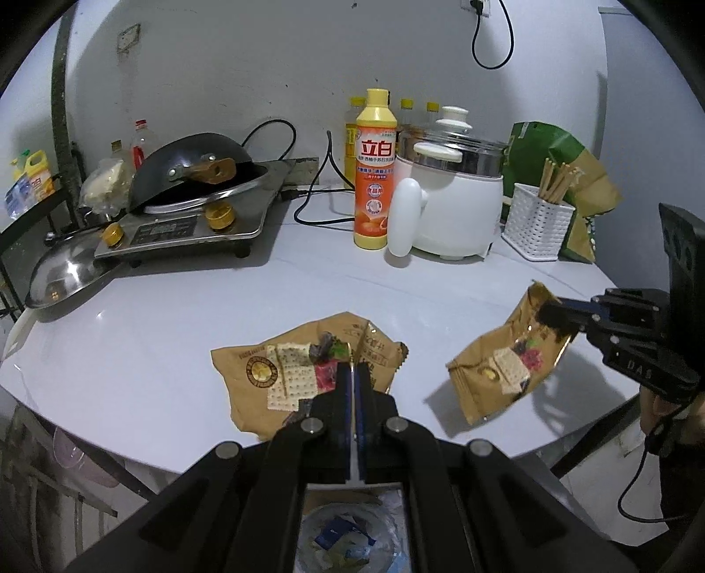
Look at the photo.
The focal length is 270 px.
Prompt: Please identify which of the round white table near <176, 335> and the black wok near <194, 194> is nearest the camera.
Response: the round white table

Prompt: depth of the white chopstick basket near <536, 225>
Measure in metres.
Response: roughly 0.365 m

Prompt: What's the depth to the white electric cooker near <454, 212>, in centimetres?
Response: roughly 32.1 cm

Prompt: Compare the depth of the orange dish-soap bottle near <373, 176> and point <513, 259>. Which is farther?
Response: point <513, 259>

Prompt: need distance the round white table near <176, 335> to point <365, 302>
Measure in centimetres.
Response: roughly 22.6 cm

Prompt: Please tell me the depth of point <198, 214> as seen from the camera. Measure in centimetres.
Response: roughly 34.1 cm

